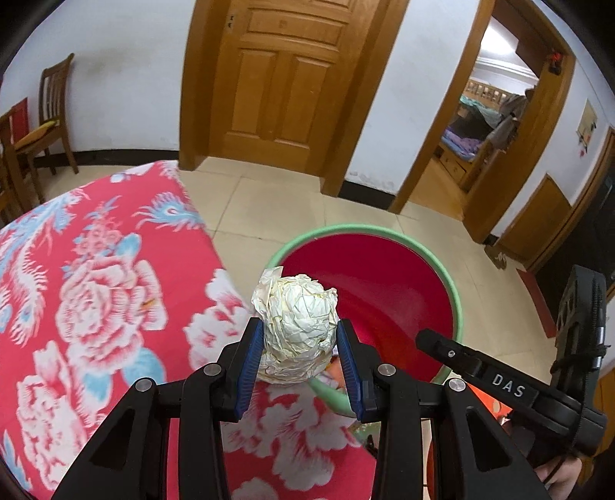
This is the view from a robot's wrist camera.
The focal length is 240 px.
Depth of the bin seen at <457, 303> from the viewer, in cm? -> 24.7 cm.
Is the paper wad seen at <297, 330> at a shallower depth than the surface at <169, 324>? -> Yes.
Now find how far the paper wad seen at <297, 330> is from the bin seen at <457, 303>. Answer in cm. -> 23.9 cm.
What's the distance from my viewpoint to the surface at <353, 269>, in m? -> 0.368 m.
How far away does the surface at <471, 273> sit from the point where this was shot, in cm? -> 129.4 cm.
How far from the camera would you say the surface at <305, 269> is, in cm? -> 33.1 cm.
